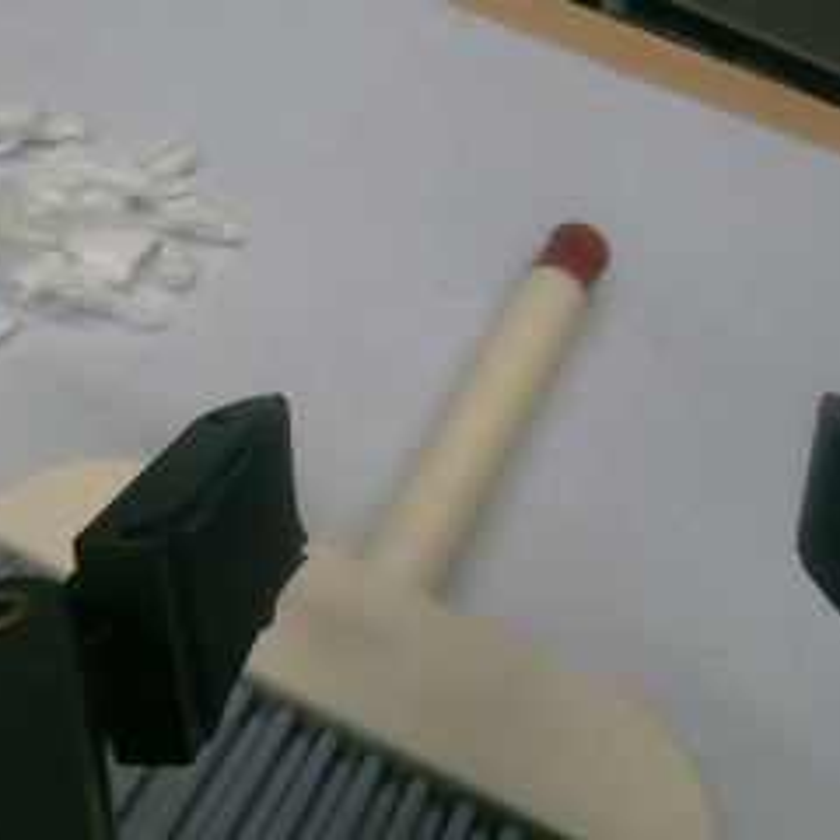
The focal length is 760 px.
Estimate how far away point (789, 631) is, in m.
0.197
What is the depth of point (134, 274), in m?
0.226
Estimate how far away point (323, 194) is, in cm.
26.4
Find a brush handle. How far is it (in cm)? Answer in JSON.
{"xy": [425, 530], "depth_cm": 18.4}
